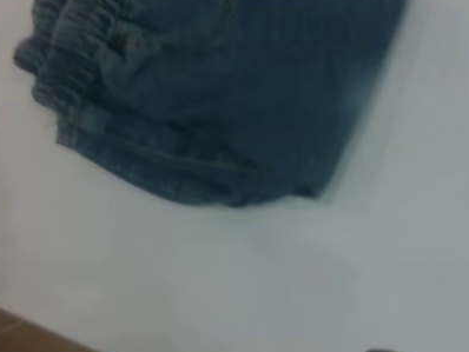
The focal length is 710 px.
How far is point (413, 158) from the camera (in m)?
0.545
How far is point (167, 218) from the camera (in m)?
0.564
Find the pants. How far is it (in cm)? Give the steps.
Pixel: (240, 59)
Edges: (14, 61), (375, 85)
Apparent size = √((375 − 14)² + (85 − 61)²) = 362 px
Real size ≈ 30.7 cm
Distance from the camera = focal length × real size / apparent size = 710 × 30.7 / 362 = 60.2 cm
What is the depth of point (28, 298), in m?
0.566
